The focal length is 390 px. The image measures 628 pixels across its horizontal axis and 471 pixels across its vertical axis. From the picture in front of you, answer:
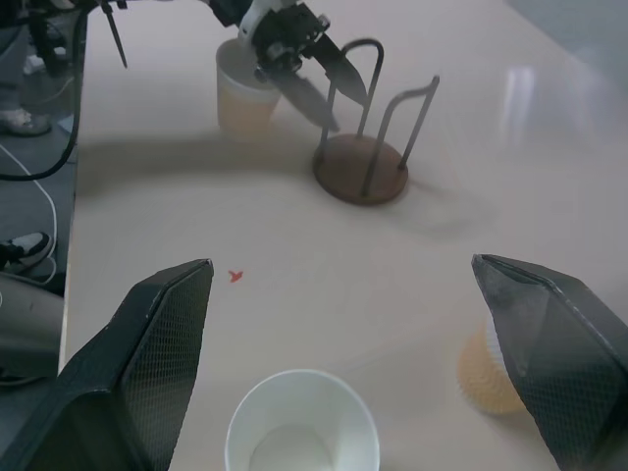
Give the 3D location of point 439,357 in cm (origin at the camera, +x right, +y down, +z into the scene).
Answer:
(10.3, 9.7, 31.0)

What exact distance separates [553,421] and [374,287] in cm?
27.1

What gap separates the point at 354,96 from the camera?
37.6cm

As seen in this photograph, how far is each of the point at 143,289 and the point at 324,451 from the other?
233 millimetres

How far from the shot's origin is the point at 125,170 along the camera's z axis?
38.8cm

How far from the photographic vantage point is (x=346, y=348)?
305 mm

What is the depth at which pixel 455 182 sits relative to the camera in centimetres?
43.8

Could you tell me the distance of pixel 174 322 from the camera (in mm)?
75

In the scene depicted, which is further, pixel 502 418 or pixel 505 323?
pixel 502 418

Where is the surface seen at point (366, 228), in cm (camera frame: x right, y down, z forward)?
(5.5, -0.8, 38.1)

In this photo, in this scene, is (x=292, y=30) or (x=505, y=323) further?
(x=292, y=30)

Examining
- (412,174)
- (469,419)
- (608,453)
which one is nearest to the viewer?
(608,453)

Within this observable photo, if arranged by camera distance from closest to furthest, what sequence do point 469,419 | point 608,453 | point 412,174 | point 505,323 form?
point 608,453 < point 505,323 < point 469,419 < point 412,174

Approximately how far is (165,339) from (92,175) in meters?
0.37

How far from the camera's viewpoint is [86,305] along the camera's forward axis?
30.0 cm

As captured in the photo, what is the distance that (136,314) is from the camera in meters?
0.07

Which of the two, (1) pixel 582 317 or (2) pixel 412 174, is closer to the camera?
(1) pixel 582 317

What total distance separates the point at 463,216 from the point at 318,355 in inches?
8.71

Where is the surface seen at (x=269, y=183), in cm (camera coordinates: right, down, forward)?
(-4.1, -5.3, 39.7)

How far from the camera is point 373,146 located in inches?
17.65

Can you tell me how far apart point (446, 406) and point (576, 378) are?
24.9 centimetres

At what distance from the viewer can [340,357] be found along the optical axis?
30.0 centimetres

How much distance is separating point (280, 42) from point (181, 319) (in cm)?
30.1
